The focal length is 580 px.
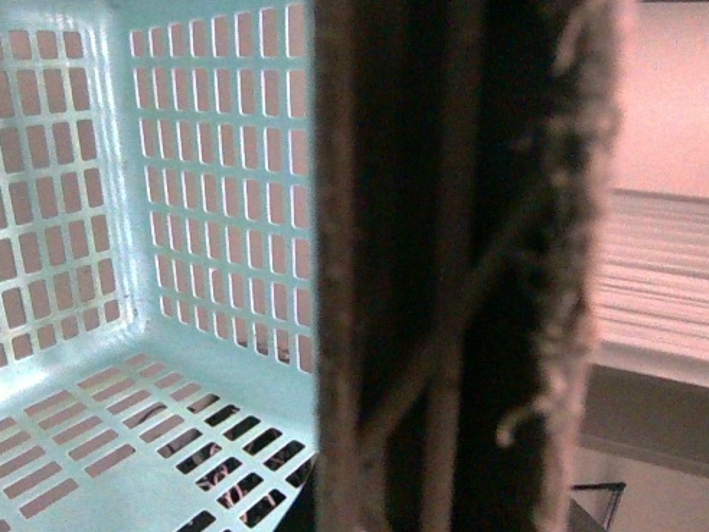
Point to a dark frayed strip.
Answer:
(464,255)

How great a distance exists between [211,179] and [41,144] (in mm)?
86

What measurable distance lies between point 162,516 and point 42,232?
0.513ft

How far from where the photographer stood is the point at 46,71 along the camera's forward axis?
0.904ft

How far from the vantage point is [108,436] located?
286mm

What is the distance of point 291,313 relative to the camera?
0.977ft

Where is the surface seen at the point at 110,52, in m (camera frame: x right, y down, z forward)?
(-0.128, -0.111, 0.294)

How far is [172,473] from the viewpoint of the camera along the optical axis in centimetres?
26.9

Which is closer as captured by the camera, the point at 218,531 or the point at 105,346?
the point at 218,531

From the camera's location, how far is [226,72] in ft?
0.88

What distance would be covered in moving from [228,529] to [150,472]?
0.165ft

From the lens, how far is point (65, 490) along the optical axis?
25.8cm

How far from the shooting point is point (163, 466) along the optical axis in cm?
27.2

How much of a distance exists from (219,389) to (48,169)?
14.6 cm

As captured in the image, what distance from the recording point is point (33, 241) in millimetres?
295

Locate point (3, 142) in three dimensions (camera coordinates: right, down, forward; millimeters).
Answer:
(-168, -59, 270)

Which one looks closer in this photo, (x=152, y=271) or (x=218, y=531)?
(x=218, y=531)
